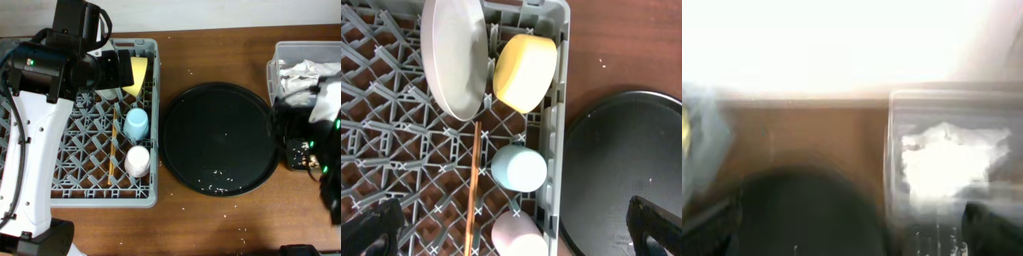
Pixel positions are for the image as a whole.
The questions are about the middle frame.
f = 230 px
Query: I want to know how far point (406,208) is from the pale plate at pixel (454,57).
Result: 25.6 centimeters
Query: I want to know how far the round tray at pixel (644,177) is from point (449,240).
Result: 37.6 centimeters
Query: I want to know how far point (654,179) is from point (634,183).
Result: 4.1 centimeters
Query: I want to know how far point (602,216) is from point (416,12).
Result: 49.8 centimeters
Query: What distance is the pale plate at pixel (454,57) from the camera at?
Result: 31.2 centimeters
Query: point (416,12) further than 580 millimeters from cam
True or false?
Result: false
